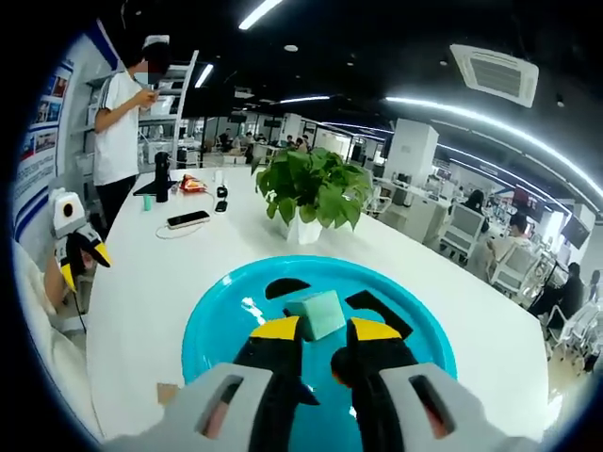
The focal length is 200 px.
Is point x=450, y=358 more than 0.2 meters from where the picture was taken? Reply YES or NO.
NO
Depth reading at point x=245, y=69? Round it.
Roughly 3.1 meters
Estimate how far from the lens point x=415, y=226 is. Round it.
Roughly 2.9 meters
